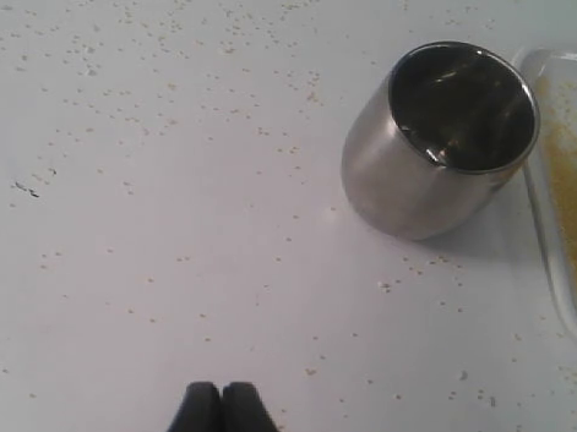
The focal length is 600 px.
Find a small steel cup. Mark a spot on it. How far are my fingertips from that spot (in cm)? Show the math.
Where the fingertips would meet: at (219, 427), depth ~ 12.0 cm
Small steel cup: at (448, 127), depth ~ 29.5 cm
Forward = object depth - fingertip depth = 29.5 - 12.0 = 17.5 cm
Right of the fingertips ~ 11.4 cm
Down from the fingertips ~ -9.9 cm
Distance = sqrt(forward**2 + right**2 + down**2) = sqrt(17.5**2 + 11.4**2 + (-9.9)**2) = 23.1 cm
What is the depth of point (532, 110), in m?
0.262
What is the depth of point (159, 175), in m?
0.311
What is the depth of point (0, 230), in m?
0.291
